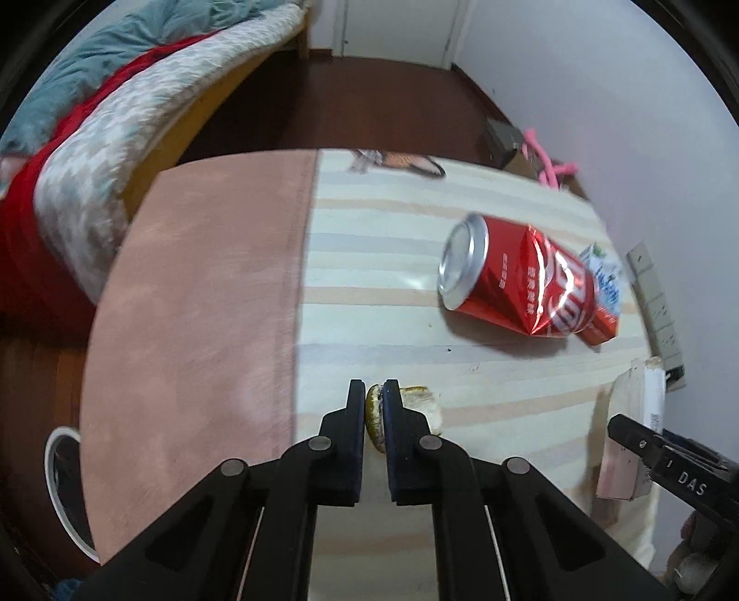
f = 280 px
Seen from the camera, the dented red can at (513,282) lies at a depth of 16 centimeters.
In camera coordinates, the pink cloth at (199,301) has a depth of 18 centimeters.
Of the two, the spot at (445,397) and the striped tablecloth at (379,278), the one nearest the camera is the spot at (445,397).
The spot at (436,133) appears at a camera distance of 107 centimeters.
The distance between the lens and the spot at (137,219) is 20 centimeters.
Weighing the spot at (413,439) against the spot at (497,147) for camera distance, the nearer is the spot at (413,439).
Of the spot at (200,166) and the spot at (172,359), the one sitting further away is the spot at (200,166).
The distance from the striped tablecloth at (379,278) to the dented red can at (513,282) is 9 centimeters.
